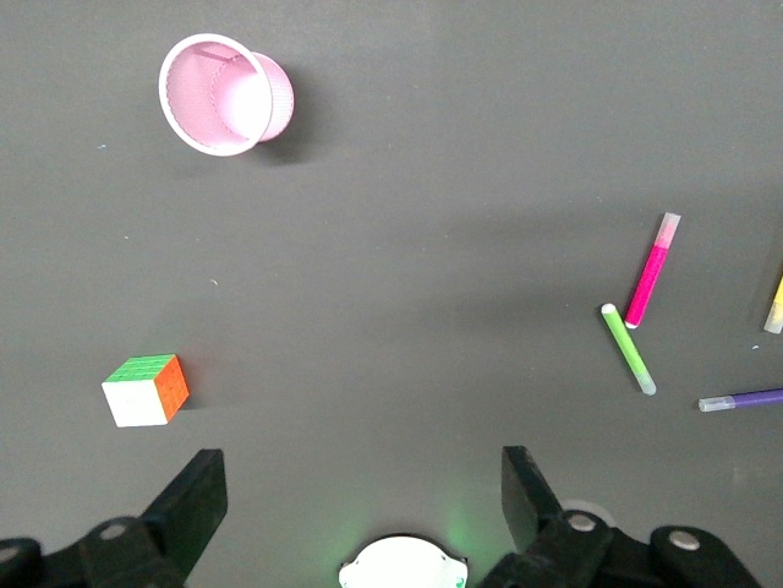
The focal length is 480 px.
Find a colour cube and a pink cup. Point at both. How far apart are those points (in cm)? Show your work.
Colour cube: at (147, 390), depth ≈ 53.3 cm
Pink cup: at (226, 93), depth ≈ 46.1 cm
Offset across the image ≈ 32.5 cm
Depth offset = 53.3 − 46.1 = 7.2 cm
Straight-line distance = √(offset across the image² + depth offset²) = √(32.5² + 7.2²) = 33.3 cm
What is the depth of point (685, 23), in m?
0.431
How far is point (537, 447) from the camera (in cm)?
61.3
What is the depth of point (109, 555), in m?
0.097
